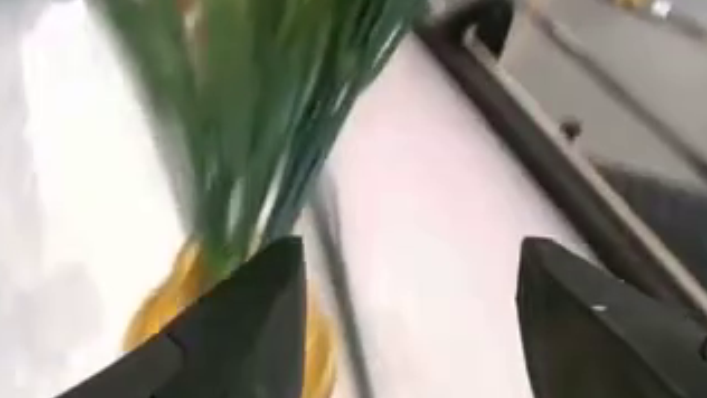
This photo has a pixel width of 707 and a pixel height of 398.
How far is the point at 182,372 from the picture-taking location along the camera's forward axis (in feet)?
0.220

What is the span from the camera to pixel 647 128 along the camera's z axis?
2253 millimetres

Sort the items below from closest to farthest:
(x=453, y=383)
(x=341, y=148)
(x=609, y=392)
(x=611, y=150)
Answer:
(x=609, y=392)
(x=453, y=383)
(x=341, y=148)
(x=611, y=150)

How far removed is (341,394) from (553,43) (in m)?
2.432

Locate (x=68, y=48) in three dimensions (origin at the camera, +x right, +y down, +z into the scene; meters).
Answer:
(-0.187, -0.099, 0.462)

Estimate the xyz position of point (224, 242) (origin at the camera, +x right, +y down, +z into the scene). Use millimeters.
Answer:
(-25, 8, 140)

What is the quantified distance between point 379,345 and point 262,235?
0.688 feet

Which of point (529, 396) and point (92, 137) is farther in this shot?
point (92, 137)

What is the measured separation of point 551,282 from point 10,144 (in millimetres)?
366

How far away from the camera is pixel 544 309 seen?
10.2 centimetres

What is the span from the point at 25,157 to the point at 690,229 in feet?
2.385

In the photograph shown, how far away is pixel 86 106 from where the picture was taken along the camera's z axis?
424 millimetres

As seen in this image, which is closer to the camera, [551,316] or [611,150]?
[551,316]

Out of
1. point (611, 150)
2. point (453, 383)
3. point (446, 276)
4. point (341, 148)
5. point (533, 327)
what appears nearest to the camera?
point (533, 327)

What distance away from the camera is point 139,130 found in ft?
1.365

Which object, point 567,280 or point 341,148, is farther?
point 341,148

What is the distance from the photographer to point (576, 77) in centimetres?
241.0

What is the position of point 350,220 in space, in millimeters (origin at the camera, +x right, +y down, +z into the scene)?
(-2, 11, 394)

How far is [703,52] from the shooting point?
2.691 m

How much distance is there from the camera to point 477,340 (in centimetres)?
35.1

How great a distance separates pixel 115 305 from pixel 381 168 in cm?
17.3

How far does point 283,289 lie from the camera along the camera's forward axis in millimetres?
87

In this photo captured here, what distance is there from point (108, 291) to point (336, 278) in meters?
0.108
